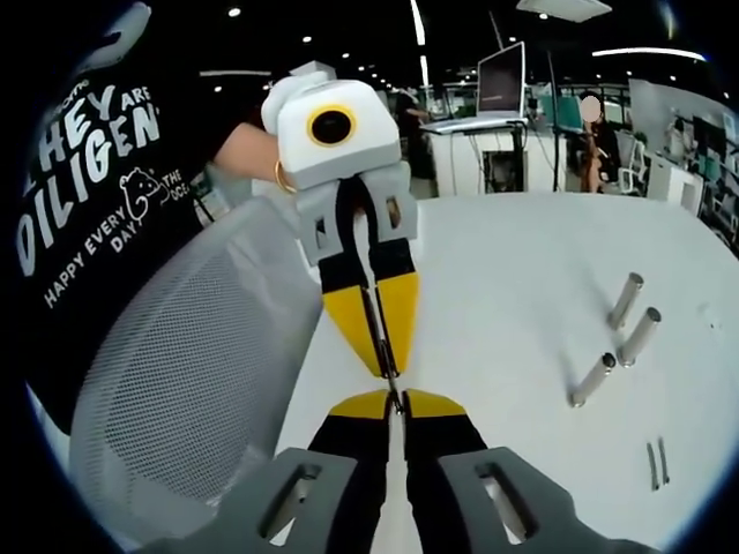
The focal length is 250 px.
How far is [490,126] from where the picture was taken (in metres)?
0.482

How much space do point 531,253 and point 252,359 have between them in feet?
1.266

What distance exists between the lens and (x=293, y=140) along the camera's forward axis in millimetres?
116

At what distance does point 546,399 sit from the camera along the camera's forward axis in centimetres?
15.3

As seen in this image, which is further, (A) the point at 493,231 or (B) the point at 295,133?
(A) the point at 493,231

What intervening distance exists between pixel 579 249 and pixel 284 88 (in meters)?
0.415

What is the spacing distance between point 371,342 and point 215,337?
0.186 meters

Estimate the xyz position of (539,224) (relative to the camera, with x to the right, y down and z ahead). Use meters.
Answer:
(0.274, -0.101, 0.366)

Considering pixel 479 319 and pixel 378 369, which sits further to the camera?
pixel 479 319

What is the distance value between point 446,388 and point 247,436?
205 mm

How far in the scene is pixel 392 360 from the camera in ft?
0.359

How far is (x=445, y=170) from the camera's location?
1807mm

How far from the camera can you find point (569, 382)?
0.512 ft

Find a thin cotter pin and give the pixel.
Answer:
(392,383)

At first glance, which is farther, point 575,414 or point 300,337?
point 300,337

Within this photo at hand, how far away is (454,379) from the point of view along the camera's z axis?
0.639ft

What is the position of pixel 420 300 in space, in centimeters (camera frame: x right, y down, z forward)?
(4.1, 2.3, 28.2)

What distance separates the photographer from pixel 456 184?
1.849 m
